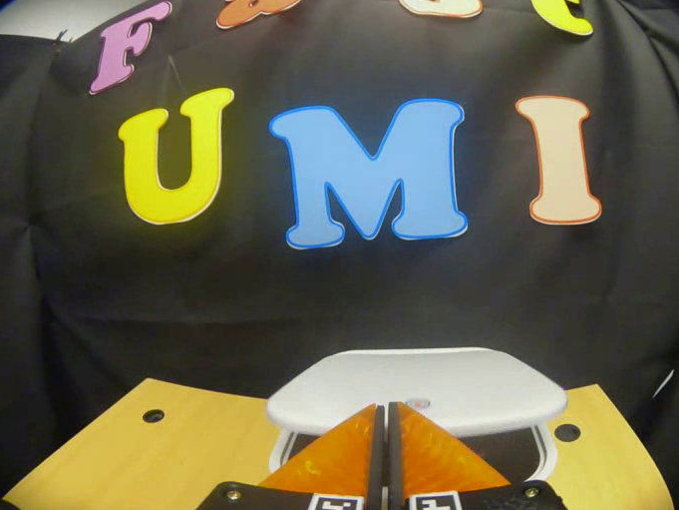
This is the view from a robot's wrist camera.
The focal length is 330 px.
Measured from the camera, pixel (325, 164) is 0.55 m away.
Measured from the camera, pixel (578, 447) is 0.34 m away.
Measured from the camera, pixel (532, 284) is 0.53 m away.
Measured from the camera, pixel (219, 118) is 0.54 m away.
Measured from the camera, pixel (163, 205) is 0.58 m away.
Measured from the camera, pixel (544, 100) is 0.45 m away.
